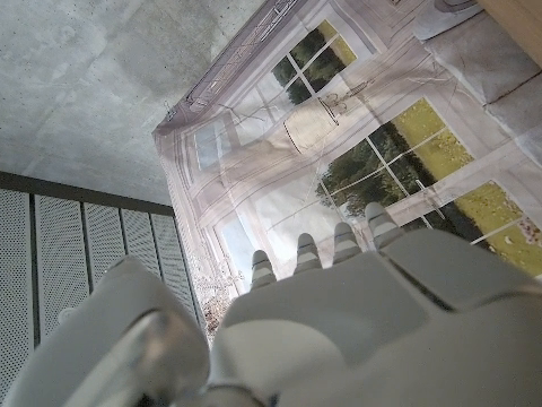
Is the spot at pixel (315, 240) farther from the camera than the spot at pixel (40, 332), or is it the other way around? spot at pixel (40, 332)
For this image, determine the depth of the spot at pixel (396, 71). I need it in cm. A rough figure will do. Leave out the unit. 58
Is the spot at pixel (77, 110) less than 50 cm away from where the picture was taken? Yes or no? no
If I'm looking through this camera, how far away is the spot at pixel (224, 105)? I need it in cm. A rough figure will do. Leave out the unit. 84
